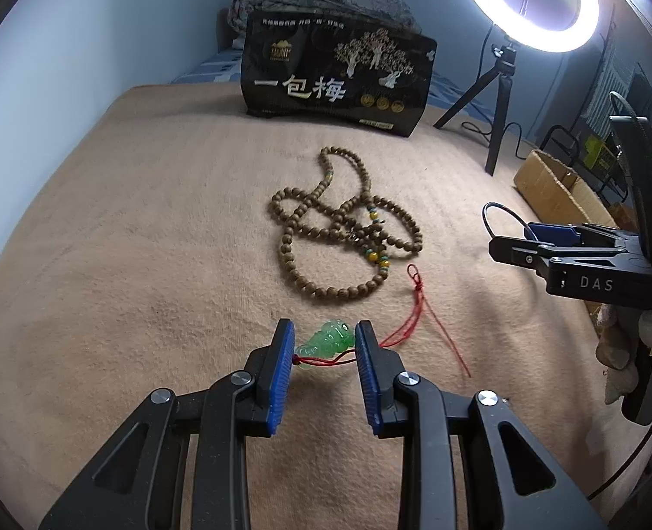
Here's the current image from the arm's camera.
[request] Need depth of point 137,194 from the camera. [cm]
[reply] 18.1 cm.
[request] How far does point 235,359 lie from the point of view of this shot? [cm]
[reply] About 12.5 cm from the camera.
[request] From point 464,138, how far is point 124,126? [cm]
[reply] approx 53.5 cm
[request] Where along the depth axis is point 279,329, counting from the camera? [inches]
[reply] Depth: 4.3 in.
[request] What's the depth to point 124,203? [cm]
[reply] That's 17.3 cm.
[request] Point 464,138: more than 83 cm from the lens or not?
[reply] no
